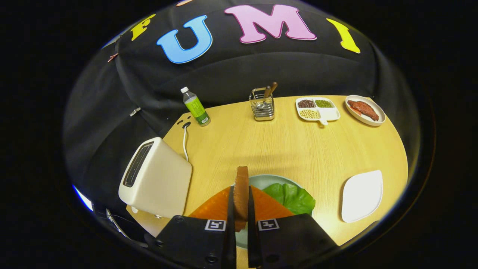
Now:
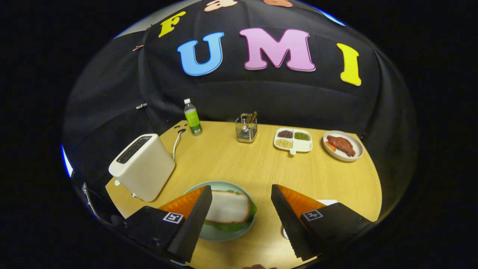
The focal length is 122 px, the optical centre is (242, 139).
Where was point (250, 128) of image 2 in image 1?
[267, 103]
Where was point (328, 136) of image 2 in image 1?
[349, 101]
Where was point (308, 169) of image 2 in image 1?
[344, 139]
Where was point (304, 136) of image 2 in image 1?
[326, 103]
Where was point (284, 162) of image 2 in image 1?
[318, 135]
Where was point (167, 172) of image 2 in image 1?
[185, 177]
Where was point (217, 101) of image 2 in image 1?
[218, 83]
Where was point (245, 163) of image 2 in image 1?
[276, 144]
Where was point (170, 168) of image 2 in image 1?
[187, 172]
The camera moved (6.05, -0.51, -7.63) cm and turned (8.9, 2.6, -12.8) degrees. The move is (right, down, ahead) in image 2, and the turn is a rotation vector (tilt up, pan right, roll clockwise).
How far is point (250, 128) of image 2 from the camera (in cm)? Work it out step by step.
Match in image 1: (267, 103)
Lens distortion: too large to triangulate
Depth by eye ≈ 49.4 cm
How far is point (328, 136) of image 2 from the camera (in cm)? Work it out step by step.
Match in image 1: (349, 101)
Lens distortion: too large to triangulate
Depth by eye ≈ 44.8 cm
